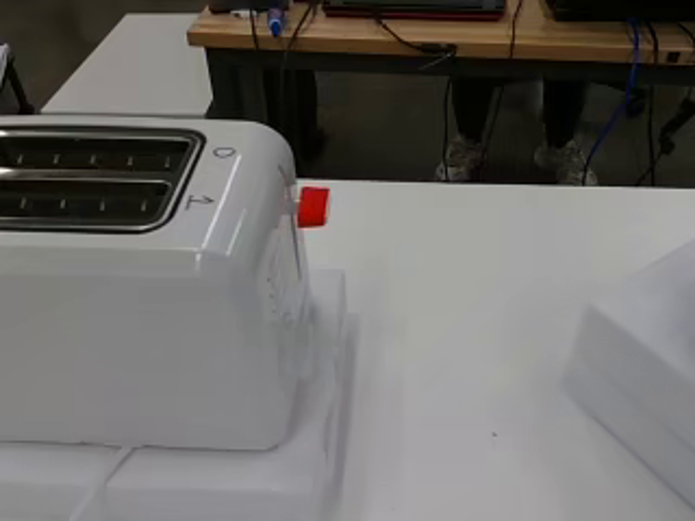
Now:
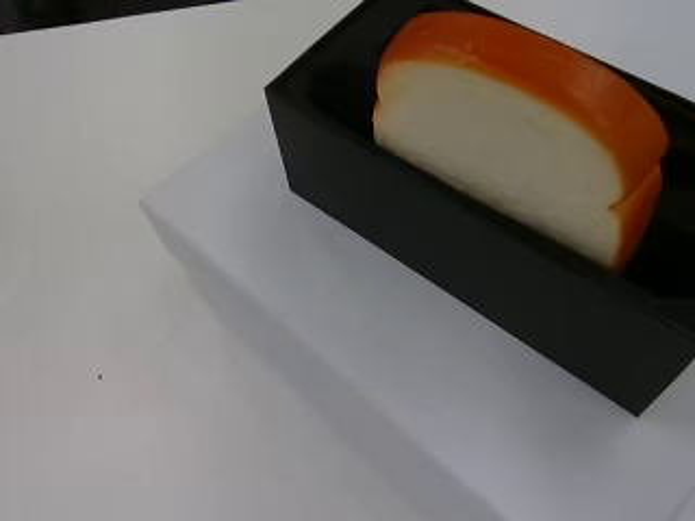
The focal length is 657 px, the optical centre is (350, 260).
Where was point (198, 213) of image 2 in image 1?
[640, 320]
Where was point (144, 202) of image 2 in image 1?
[593, 307]
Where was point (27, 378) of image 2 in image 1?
[441, 425]
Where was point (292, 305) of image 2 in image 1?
out of view
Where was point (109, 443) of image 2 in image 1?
[515, 486]
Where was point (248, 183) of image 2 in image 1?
[674, 307]
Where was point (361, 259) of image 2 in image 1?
out of view
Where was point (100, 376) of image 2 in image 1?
[498, 435]
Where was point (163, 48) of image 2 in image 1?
[514, 211]
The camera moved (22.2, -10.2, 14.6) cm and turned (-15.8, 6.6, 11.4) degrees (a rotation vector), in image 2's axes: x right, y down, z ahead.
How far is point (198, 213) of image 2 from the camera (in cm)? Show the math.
Same point in image 1: (640, 320)
Lens distortion: small
Without the rotation = (640, 320) rotated by (15.8, -6.6, -11.4) degrees = (547, 89)
Parallax in x = 547 − 198 = 349 px
Pixels from centre = 547 − 350 = 197 px
Depth = (focal length × move right − pixels from centre × move ahead) / parallax = (657 × 22.2 − 197 × 14.6) / 349 = (14585.4 − 2876.2) / 349 = 11709.2 / 349 = 33.6 cm
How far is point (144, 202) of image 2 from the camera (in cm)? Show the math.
Same point in image 1: (593, 307)
Lens distortion: small
Without the rotation = (593, 307) rotated by (15.8, -6.6, -11.4) degrees = (502, 85)
Parallax in x = 502 − 144 = 358 px
Pixels from centre = 502 − 350 = 152 px
Depth = (focal length × move right − pixels from centre × move ahead) / parallax = (657 × 22.2 − 152 × 14.6) / 358 = (14585.4 − 2219.2) / 358 = 12366.2 / 358 = 34.5 cm
